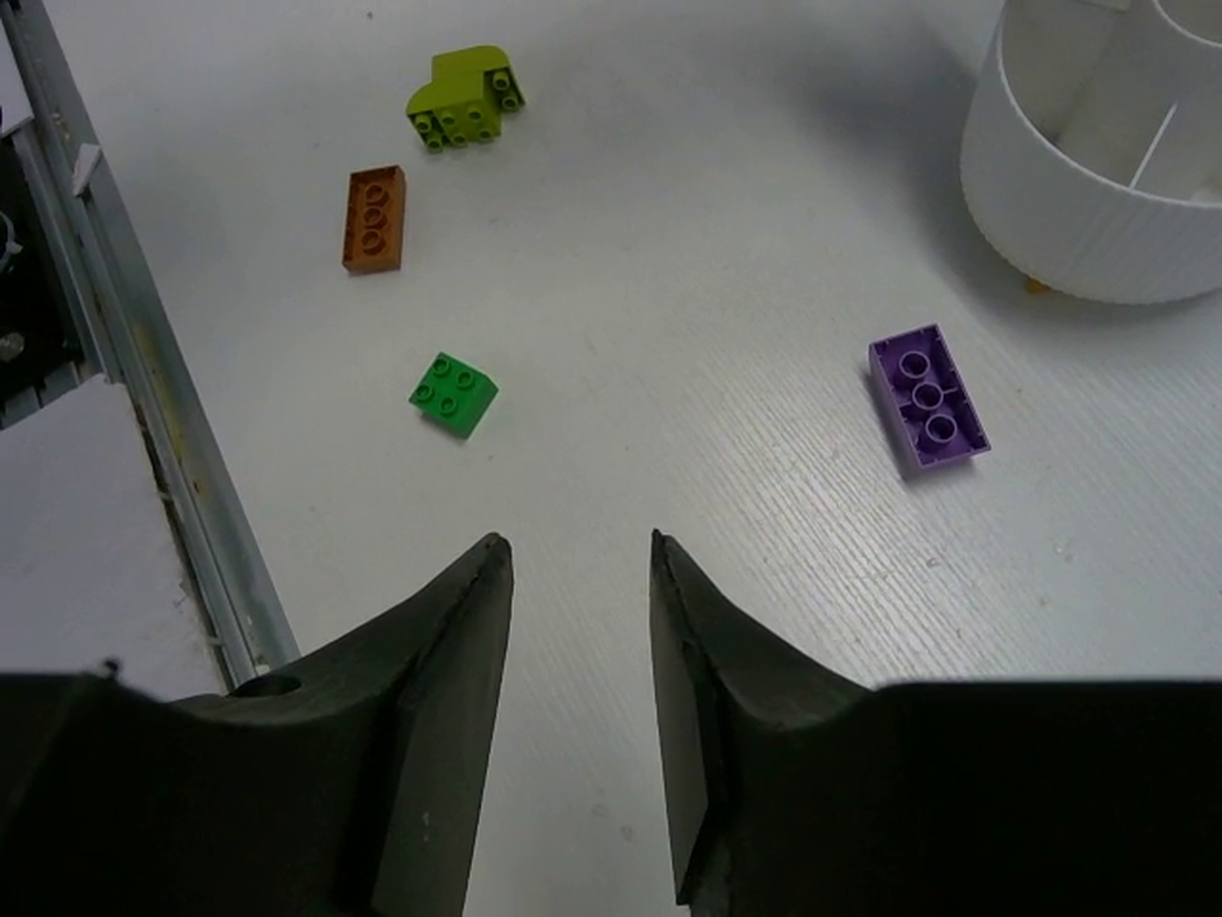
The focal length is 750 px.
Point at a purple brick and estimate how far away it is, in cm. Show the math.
Pixel: (913, 373)
Edges: (897, 337), (952, 463)
Size in pixels = sqrt((952 - 897)**2 + (463 - 337)**2) = 137 px
Physical size ~ 6.3 cm
Distance from the camera = focal length * physical size / size in pixels = 750 * 6.3 / 137 = 34.5 cm
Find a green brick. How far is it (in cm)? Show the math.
Pixel: (455, 392)
Edges: (424, 375), (483, 413)
Size in pixels = sqrt((483 - 424)**2 + (413 - 375)**2) = 70 px
Physical size ~ 3.7 cm
Distance from the camera = focal length * physical size / size in pixels = 750 * 3.7 / 70 = 39.6 cm
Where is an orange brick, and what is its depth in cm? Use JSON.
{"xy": [375, 190], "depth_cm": 44.7}
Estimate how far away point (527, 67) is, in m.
0.462
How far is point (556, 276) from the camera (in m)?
0.414
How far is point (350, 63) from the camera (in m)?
0.494
